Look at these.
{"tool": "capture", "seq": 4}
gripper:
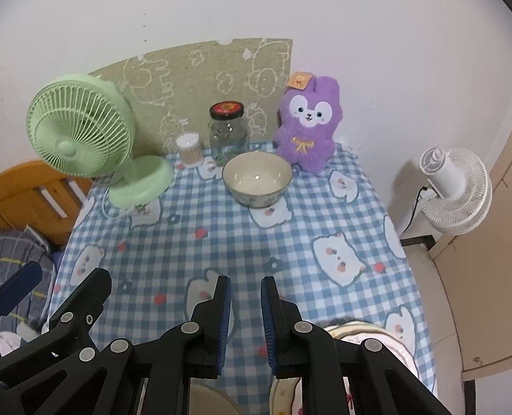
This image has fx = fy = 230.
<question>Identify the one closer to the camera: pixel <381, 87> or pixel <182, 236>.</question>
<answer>pixel <182, 236></answer>
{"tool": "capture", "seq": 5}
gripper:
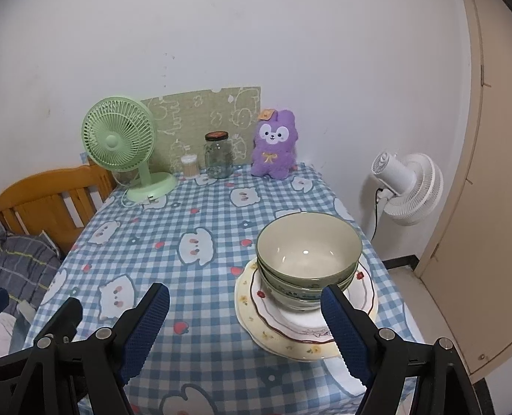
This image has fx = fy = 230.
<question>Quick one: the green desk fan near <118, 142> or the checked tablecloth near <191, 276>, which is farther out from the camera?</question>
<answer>green desk fan</answer>
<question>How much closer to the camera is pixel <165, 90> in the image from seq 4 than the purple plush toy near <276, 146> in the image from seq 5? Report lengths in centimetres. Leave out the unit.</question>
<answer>22.5</answer>
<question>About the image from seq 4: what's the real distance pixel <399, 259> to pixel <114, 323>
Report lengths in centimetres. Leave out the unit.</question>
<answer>51.4</answer>
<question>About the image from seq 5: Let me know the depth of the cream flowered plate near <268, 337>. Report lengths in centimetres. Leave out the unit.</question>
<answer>24.4</answer>
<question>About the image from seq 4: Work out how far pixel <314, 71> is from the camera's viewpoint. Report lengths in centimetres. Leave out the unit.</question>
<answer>44.5</answer>
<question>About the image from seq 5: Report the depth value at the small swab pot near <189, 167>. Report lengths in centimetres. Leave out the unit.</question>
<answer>70.1</answer>
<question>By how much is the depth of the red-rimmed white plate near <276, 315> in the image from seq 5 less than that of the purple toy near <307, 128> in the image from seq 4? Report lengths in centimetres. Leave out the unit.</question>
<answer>17.5</answer>
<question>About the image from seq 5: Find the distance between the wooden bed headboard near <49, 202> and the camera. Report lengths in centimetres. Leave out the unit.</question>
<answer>70.4</answer>
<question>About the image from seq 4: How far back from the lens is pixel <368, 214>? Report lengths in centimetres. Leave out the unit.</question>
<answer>43.0</answer>
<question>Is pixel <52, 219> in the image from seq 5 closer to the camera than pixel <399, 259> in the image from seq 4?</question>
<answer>no</answer>
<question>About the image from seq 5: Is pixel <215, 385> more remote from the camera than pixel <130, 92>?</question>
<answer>no</answer>
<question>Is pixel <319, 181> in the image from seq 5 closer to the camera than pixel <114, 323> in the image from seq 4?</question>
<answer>no</answer>
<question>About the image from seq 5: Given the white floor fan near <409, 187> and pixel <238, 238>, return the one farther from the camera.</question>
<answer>white floor fan near <409, 187></answer>
